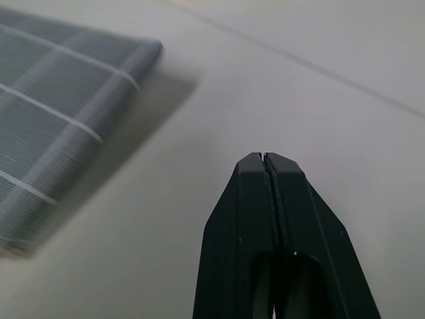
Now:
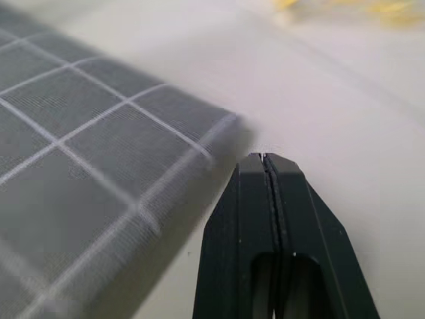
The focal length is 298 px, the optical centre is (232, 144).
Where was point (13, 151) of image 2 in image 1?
out of view
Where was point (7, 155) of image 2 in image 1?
out of view
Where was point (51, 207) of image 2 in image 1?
out of view
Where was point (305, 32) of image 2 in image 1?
[199, 4]
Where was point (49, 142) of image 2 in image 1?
out of view
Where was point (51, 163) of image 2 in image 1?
out of view
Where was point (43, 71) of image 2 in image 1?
out of view
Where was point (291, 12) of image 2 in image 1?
out of view
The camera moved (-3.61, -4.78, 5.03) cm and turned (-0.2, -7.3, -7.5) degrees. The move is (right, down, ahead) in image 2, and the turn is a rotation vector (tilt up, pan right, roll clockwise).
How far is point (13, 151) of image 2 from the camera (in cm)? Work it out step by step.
In image 1: out of view, so can't triangulate
Estimated depth ≈ 12.4 cm
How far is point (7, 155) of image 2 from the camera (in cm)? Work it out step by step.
In image 1: out of view, so can't triangulate
Estimated depth ≈ 12.3 cm
